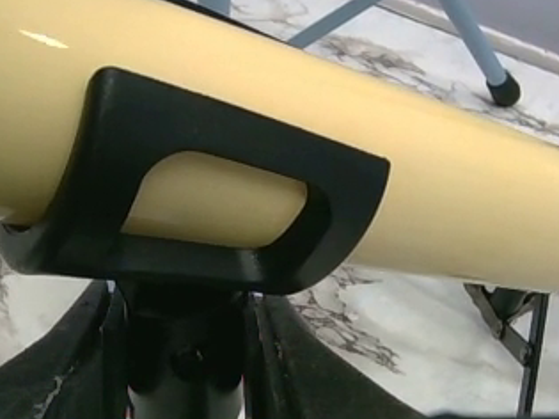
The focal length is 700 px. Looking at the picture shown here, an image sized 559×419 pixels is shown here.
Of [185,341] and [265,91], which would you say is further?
[185,341]

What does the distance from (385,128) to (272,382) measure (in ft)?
0.129

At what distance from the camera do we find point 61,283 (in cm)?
35.9

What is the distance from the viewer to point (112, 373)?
9.3cm

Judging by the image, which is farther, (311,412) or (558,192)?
(558,192)

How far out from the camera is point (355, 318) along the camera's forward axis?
1.188 ft

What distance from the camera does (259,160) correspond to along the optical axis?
86 mm

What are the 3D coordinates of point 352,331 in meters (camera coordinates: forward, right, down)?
(0.356, 0.036, 0.061)

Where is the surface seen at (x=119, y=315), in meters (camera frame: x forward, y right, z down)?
(0.115, -0.027, 0.018)

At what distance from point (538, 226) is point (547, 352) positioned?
0.865 feet

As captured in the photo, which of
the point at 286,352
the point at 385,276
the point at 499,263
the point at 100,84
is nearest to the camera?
the point at 100,84

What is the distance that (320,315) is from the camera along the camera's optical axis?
362 millimetres

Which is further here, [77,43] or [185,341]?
[185,341]

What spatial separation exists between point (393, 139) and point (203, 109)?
0.109ft

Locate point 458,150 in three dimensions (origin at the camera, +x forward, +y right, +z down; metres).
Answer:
(0.109, 0.027, -0.009)

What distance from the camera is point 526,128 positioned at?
1.649ft

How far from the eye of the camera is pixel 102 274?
0.086 meters

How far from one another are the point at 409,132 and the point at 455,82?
1.503 feet

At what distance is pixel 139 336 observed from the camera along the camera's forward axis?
0.113 meters

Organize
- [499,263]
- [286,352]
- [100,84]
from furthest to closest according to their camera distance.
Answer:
[499,263], [286,352], [100,84]

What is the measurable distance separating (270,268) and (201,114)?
0.028 m

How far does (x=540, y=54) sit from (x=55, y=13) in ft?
1.891

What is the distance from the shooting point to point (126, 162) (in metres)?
0.077
